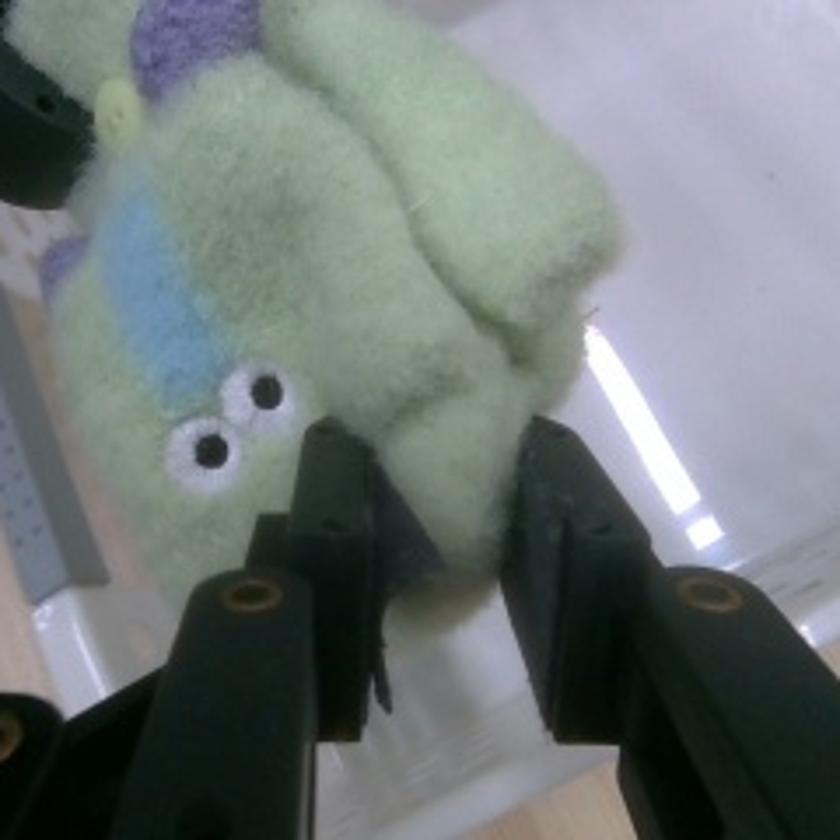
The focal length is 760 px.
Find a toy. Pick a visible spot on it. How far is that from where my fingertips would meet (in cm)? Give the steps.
Where the fingertips would meet: pixel (423, 464), depth ~ 11.2 cm
Toy: pixel (341, 253), depth ~ 8.3 cm
Forward = object depth - fingertip depth = 8.3 - 11.2 = -2.9 cm
Right of the fingertips ~ -1.1 cm
Down from the fingertips ~ -2.5 cm
Total distance = sqrt(forward**2 + right**2 + down**2) = sqrt((-2.9)**2 + (-1.1)**2 + (-2.5)**2) = 4.0 cm
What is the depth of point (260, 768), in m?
0.05
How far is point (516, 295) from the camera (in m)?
0.08
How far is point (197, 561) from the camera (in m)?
0.09
